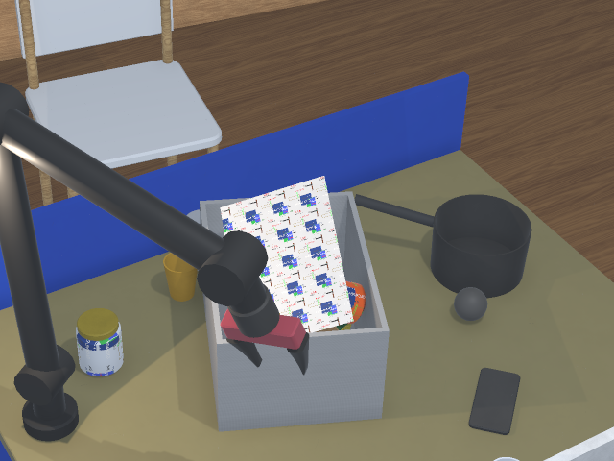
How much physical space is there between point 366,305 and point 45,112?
1409mm

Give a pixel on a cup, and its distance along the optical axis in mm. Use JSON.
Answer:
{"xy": [179, 278], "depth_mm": 2663}

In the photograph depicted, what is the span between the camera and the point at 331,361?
7.776 feet

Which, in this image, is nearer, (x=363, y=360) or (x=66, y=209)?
(x=363, y=360)

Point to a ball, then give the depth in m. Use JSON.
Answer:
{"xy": [470, 303], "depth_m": 2.647}

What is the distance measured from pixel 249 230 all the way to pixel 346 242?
0.26 metres

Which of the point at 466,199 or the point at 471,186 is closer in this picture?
the point at 466,199

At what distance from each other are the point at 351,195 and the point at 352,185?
0.40 meters

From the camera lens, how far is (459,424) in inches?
97.43

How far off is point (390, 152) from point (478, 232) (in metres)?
0.30

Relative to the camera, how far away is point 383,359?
2385 mm

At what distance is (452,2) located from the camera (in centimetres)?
501.5

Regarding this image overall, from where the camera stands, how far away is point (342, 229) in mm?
2692

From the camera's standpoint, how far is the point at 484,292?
273.5 cm

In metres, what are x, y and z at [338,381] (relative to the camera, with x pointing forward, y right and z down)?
(2.404, 0.056, 0.269)

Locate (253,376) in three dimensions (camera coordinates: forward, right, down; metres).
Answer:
(2.366, -0.093, 0.255)

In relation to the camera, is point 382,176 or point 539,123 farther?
point 539,123

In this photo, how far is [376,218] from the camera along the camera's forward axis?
2.94 meters

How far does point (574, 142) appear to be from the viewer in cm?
433.3
